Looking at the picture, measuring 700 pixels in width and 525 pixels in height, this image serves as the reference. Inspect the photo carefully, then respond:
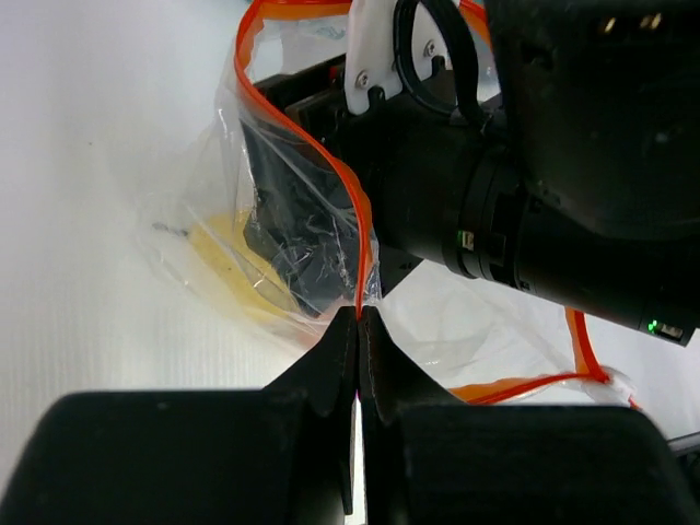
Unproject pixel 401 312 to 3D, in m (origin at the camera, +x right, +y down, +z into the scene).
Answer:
(0.040, 0.042, 0.371)

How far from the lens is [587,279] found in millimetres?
119

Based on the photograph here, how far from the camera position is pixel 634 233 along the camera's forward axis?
0.091 m

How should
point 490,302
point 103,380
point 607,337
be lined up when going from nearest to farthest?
1. point 103,380
2. point 490,302
3. point 607,337

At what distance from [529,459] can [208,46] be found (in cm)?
39.1

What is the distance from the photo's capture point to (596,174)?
86 millimetres

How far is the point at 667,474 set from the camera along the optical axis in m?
0.031

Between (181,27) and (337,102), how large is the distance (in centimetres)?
26.9

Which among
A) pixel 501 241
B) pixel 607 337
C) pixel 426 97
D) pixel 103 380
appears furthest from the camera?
pixel 607 337

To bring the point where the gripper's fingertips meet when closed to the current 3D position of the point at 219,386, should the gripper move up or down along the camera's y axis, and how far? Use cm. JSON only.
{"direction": "down", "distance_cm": 7.1}

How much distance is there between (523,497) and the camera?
0.097 ft

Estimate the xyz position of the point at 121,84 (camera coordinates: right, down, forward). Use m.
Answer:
(-0.175, -0.134, 0.316)

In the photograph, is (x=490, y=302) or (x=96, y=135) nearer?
(x=96, y=135)

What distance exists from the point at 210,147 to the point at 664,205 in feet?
1.036

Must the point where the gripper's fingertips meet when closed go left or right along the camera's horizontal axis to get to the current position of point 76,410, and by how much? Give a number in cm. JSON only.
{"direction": "left", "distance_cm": 2.3}

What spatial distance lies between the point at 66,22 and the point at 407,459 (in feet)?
1.310

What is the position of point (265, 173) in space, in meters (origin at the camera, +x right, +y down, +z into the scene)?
(-0.035, -0.035, 0.164)

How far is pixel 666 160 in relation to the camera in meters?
0.074

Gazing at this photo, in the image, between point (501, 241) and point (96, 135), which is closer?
point (501, 241)

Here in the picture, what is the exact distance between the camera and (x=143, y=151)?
1.033 feet

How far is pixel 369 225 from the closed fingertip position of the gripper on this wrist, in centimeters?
3.3

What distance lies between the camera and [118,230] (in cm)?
30.1

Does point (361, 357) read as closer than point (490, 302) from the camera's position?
Yes

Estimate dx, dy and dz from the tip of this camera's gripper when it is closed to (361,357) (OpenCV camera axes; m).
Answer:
(0.000, 0.003, -0.049)

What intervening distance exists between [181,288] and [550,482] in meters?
0.313

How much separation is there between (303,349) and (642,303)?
25.9cm

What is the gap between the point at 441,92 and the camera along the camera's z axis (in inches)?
6.82
